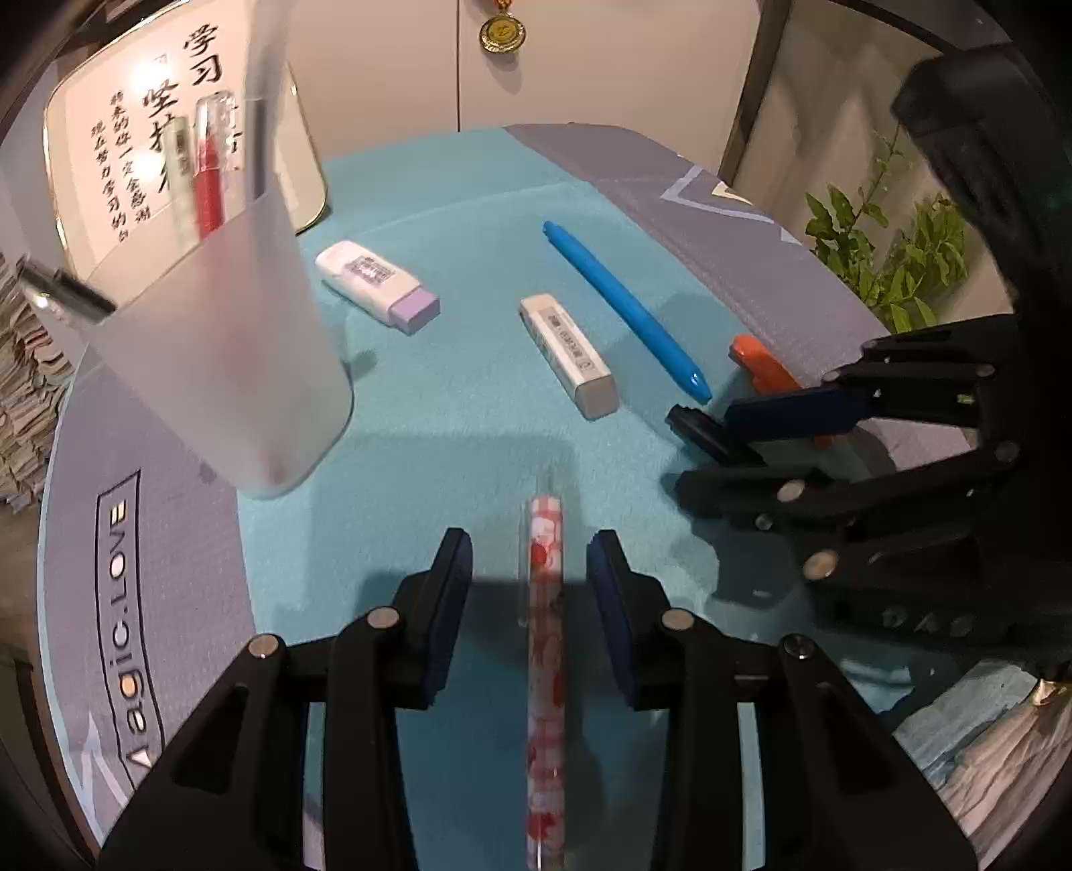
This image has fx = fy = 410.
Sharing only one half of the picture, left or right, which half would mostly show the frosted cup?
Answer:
left
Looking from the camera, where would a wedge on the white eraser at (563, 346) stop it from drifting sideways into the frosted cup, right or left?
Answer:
left
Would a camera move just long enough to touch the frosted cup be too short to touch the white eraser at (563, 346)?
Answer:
yes
